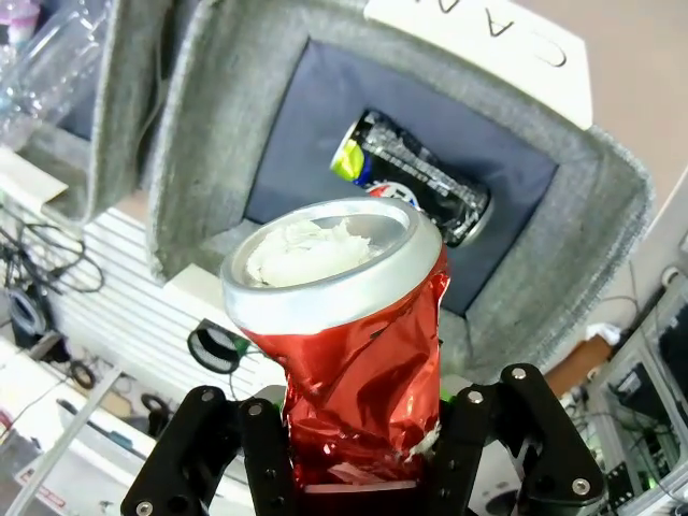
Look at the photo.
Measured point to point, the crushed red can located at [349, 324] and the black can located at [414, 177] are 183 millimetres apart.
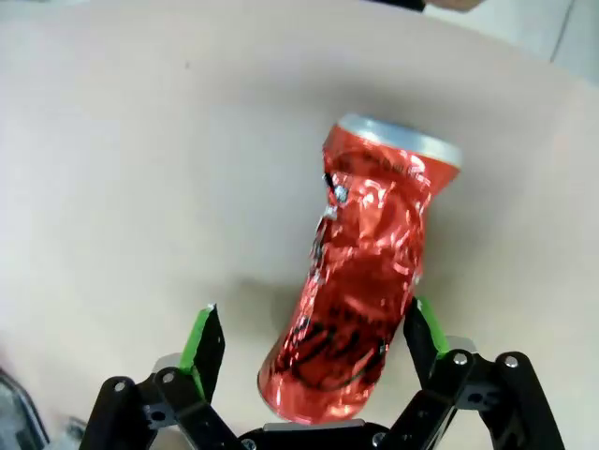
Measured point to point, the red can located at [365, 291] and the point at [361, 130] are 50 millimetres apart.
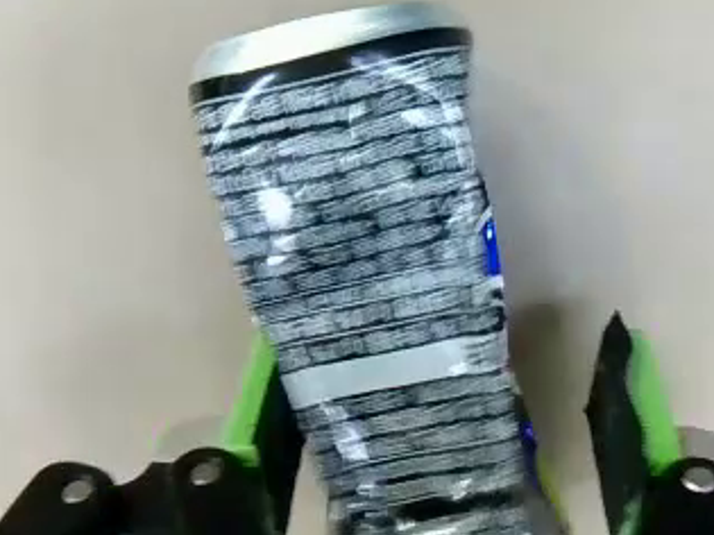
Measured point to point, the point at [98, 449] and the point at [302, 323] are 82 millimetres apart.
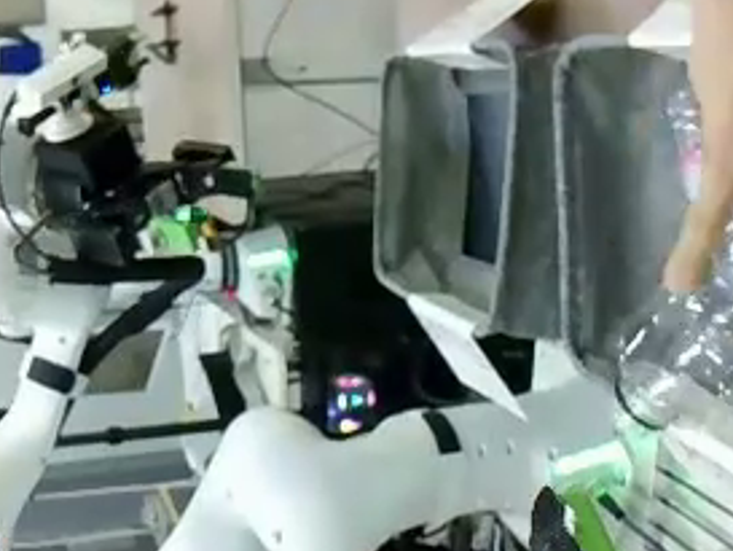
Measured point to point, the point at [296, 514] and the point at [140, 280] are 253 millimetres apart.
